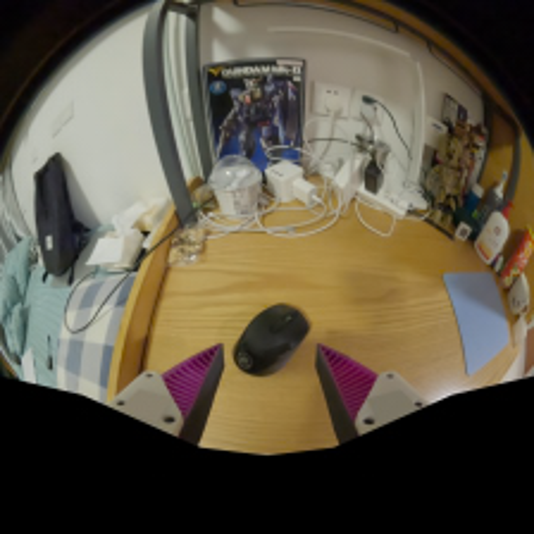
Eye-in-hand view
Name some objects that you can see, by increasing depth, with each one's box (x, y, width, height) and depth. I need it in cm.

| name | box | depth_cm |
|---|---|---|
| black computer mouse | [234, 303, 76, 74] | 22.3 |
| Gundam model box | [203, 57, 102, 115] | 31.5 |
| white power adapter | [334, 153, 31, 52] | 34.9 |
| white power strip | [355, 184, 53, 35] | 37.2 |
| white power adapter | [293, 179, 24, 28] | 37.3 |
| white power adapter | [265, 160, 38, 43] | 38.0 |

